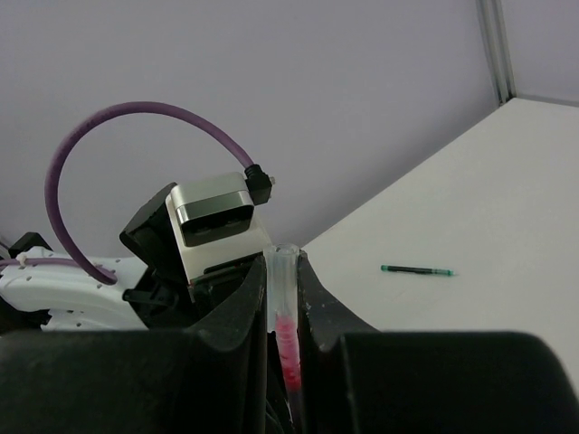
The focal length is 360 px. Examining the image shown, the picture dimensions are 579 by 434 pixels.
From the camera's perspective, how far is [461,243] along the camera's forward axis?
1.819 ft

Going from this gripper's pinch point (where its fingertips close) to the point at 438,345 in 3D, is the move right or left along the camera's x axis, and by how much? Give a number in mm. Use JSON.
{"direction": "right", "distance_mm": 16}

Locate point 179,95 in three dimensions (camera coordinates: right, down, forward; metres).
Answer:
(-0.187, -0.212, 0.608)

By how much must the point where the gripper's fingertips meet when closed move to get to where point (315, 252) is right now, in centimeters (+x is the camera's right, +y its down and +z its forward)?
(5.7, 5.0, 56.9)

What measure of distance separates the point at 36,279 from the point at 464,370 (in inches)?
17.51

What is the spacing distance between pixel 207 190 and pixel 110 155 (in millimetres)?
506

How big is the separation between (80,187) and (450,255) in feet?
2.08

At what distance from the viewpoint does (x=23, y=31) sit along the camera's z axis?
19.89 inches

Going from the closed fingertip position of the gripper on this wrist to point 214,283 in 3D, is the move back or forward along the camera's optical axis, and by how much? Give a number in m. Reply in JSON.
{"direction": "forward", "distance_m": 0.059}

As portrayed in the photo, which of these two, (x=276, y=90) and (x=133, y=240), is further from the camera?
(x=276, y=90)

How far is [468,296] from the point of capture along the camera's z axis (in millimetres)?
485

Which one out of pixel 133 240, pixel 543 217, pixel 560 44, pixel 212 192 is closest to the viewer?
pixel 212 192

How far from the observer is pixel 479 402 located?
0.03 meters

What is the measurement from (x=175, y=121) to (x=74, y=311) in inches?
14.08

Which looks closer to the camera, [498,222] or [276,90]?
[498,222]

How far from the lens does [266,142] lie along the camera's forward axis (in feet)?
2.28

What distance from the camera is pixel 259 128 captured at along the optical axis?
0.68 metres

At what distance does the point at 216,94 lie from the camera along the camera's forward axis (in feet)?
2.06

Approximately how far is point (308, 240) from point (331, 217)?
2.99 inches

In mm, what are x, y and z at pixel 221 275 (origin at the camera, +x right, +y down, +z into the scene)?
(-41, 35, 215)

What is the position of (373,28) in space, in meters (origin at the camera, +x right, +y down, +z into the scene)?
(0.161, -0.359, 0.665)

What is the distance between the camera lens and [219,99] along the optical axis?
63.3 centimetres

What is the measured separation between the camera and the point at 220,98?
2.075 ft

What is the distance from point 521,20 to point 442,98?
0.19 meters

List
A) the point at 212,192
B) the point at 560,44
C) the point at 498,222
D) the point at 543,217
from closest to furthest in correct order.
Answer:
the point at 212,192
the point at 543,217
the point at 498,222
the point at 560,44

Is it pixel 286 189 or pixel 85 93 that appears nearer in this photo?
pixel 85 93

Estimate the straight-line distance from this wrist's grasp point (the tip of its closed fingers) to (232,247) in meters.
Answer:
0.08
